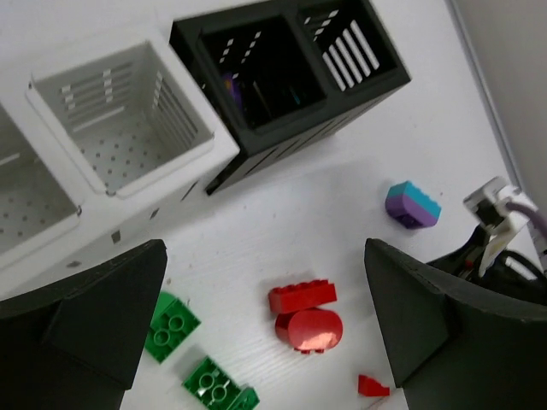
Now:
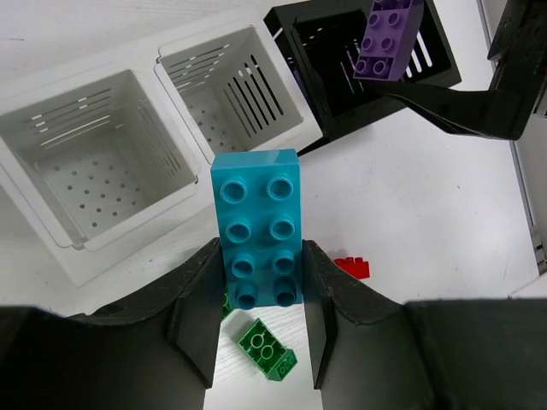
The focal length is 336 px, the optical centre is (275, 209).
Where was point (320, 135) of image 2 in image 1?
[236, 151]
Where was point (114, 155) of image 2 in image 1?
[34, 190]
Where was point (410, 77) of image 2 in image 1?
[359, 82]
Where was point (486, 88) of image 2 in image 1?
[464, 87]
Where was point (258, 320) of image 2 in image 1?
[207, 357]
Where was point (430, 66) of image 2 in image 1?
[376, 68]
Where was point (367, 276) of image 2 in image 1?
[334, 299]
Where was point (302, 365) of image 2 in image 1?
[267, 403]
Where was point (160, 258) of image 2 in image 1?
hidden
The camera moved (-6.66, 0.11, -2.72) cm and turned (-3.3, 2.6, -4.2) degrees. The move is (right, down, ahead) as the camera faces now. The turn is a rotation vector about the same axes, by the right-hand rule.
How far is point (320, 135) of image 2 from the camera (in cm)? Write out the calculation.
In image 1: (236, 151)
Lens distortion: small
Without the rotation = (236, 151) rotated by (3.3, -2.6, 4.2) degrees = (225, 127)
Shift in x = 225 - 320 = -95 px
Pixels from centre = 225 - 275 = -50 px
Depth = (focal length × move right - pixels from centre × move ahead) / shift = (336 × (-6.66) - (-50) × (-2.72)) / (-95) = (-2237.76 - 136) / (-95) = -2373.76 / (-95) = 25.0 cm
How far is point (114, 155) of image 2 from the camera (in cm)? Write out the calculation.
In image 1: (34, 190)
Lens distortion: small
Without the rotation = (34, 190) rotated by (3.3, -2.6, 4.2) degrees = (11, 151)
Shift in x = 11 - 114 = -103 px
Pixels from centre = 11 - 275 = -264 px
Depth = (focal length × move right - pixels from centre × move ahead) / shift = (336 × (-6.66) - (-264) × (-2.72)) / (-103) = (-2237.76 - 718.08) / (-103) = -2955.84 / (-103) = 28.7 cm
